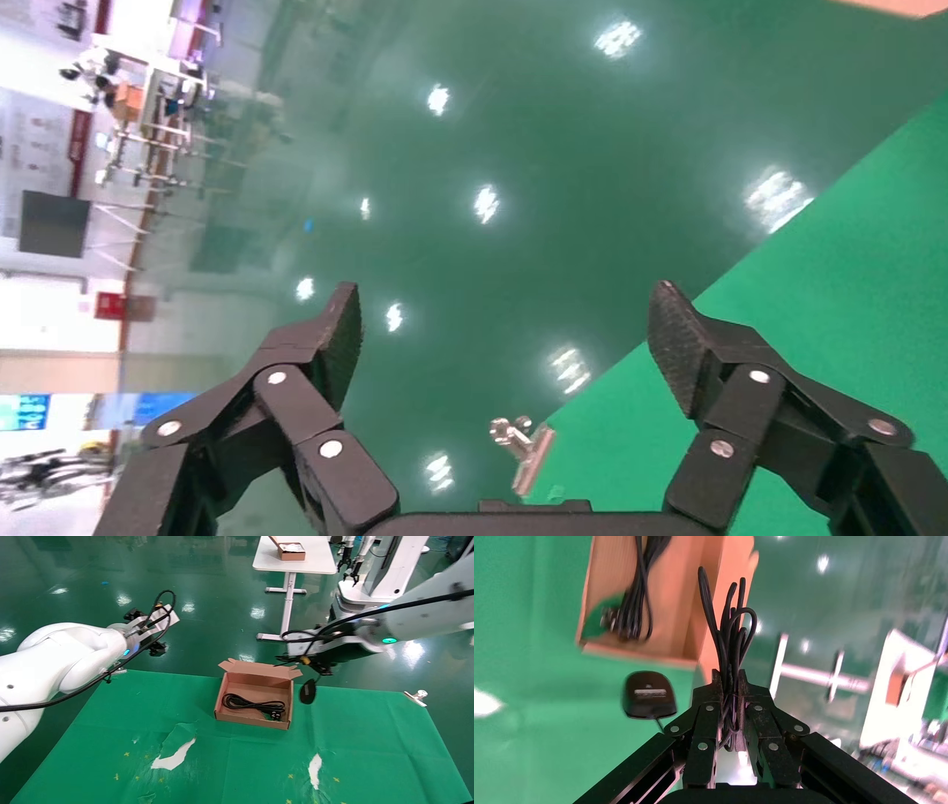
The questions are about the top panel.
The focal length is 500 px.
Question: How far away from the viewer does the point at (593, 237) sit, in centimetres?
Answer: About 58.3 centimetres

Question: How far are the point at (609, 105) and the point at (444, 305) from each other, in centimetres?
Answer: About 37.6 centimetres

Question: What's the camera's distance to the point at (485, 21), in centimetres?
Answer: About 79.2 centimetres

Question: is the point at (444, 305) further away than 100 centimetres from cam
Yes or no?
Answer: No

